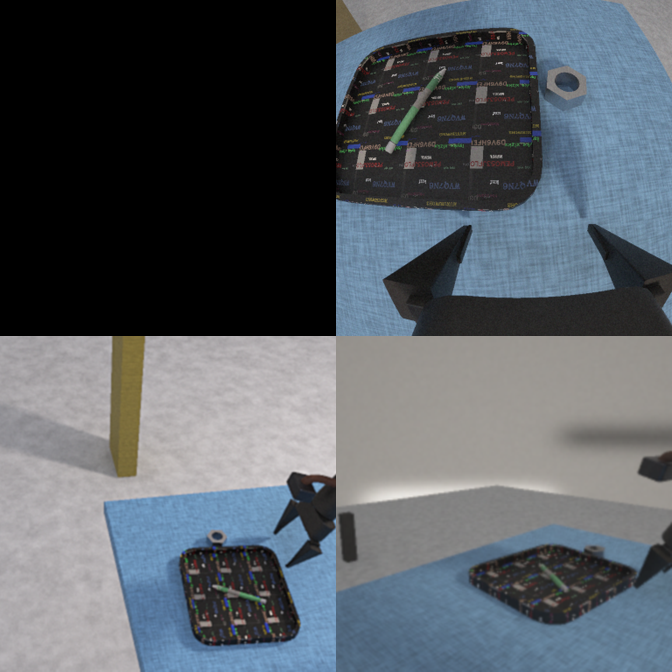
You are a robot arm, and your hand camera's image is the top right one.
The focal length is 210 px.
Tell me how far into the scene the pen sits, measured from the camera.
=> roughly 157 millimetres
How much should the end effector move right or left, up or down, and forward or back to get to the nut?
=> right 36 millimetres, up 103 millimetres, forward 60 millimetres
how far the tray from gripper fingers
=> roughly 99 millimetres
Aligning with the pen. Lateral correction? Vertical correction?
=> left 95 millimetres, up 79 millimetres
